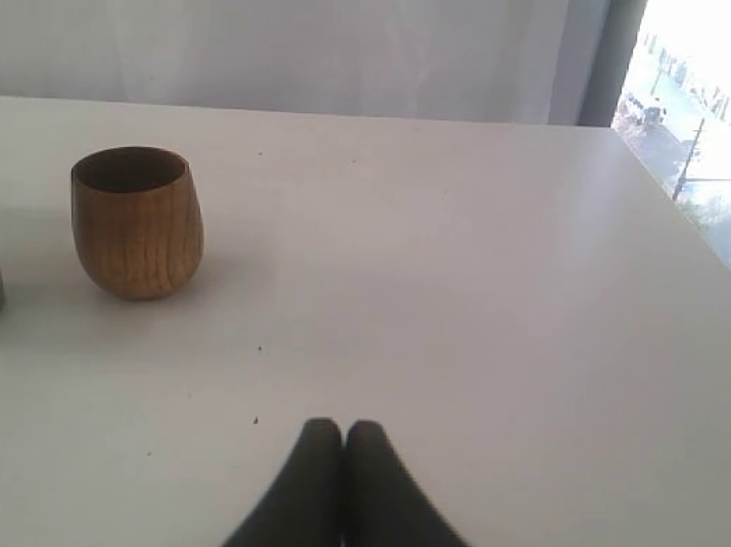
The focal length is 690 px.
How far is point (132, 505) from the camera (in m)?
0.32
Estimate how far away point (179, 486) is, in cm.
33.3
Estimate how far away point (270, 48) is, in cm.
74.7
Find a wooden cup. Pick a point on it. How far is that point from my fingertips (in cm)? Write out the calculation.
Where the fingertips would meet: at (344, 499), depth ~ 12.0 cm
Wooden cup: at (136, 209), depth ~ 41.4 cm
Forward = object depth - fingertip depth = 41.4 - 12.0 = 29.4 cm
Right of the fingertips ~ -12.1 cm
Down from the fingertips ~ -9.2 cm
Total distance = sqrt(forward**2 + right**2 + down**2) = sqrt(29.4**2 + (-12.1)**2 + (-9.2)**2) = 33.1 cm
